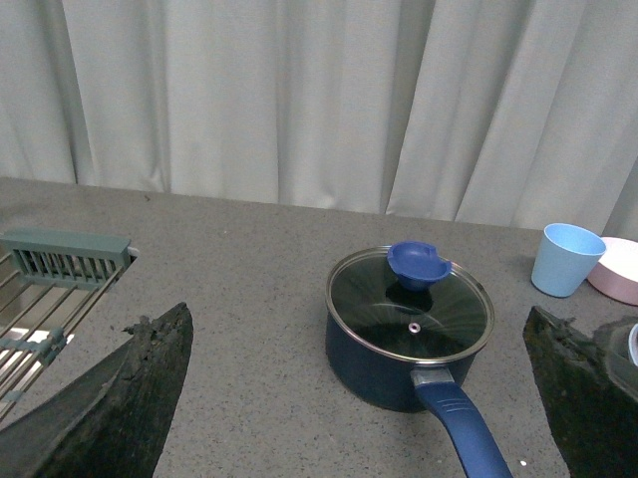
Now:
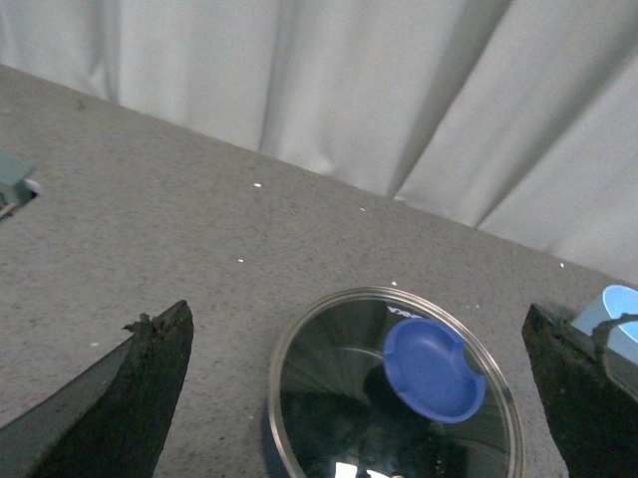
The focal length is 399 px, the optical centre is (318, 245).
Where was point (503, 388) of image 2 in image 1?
[476, 283]
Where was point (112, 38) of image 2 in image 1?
[164, 148]
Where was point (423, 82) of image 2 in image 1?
[382, 125]
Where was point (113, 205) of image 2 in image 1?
[189, 252]
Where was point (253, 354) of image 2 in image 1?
[310, 318]
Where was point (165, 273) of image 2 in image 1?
[237, 283]
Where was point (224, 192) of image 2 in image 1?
[262, 231]
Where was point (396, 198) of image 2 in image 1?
[387, 213]
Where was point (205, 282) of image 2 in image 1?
[265, 284]
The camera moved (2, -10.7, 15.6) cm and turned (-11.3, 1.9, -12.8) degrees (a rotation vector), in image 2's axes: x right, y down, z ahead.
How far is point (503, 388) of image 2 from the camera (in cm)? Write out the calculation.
Match in image 1: (476, 283)
Lens distortion: small
Without the rotation = (476, 283) rotated by (11.3, -1.9, 12.8) degrees = (456, 237)
Disparity in y = 237 − 388 = -151 px
Pixels from centre = 237 − 245 = -8 px
Depth = (focal length × move down − pixels from centre × move ahead) ÷ disparity = (399 × (-10.7) − (-8) × 15.6) ÷ (-151) = (-4269.3 − (-124.8)) ÷ (-151) = -4144.5 ÷ (-151) = 27.4 cm
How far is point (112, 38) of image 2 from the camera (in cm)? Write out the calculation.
Match in image 1: (164, 148)
Lens distortion: small
Without the rotation = (164, 148) rotated by (11.3, -1.9, 12.8) degrees = (173, 20)
Disparity in x = 173 − 112 = 61 px
Pixels from centre = 173 − 318 = -145 px
Depth = (focal length × move right − pixels from centre × move ahead) ÷ disparity = (399 × 2 − (-145) × 15.6) ÷ 61 = (798 − (-2262)) ÷ 61 = 3060 ÷ 61 = 50.2 cm
